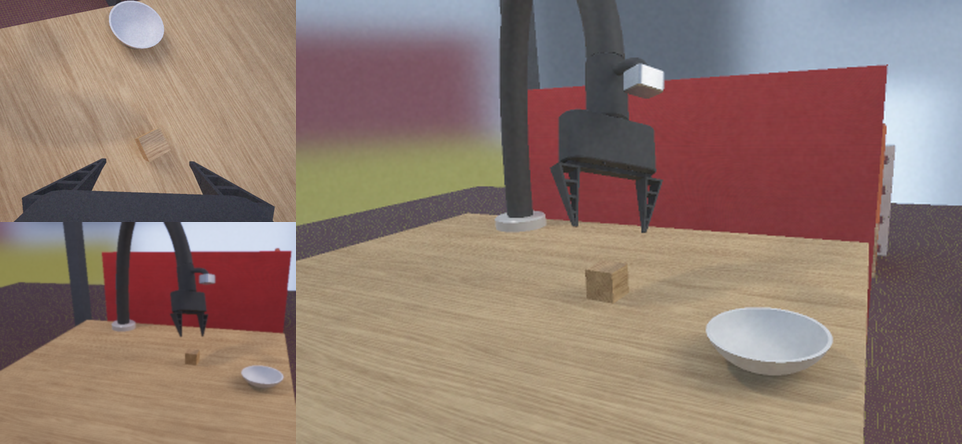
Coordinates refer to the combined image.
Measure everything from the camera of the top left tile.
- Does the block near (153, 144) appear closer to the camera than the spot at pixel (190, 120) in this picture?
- yes
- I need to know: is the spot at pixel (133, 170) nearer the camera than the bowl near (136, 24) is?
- yes
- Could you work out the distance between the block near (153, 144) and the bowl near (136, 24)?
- 220 mm
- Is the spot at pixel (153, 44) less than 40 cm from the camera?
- yes
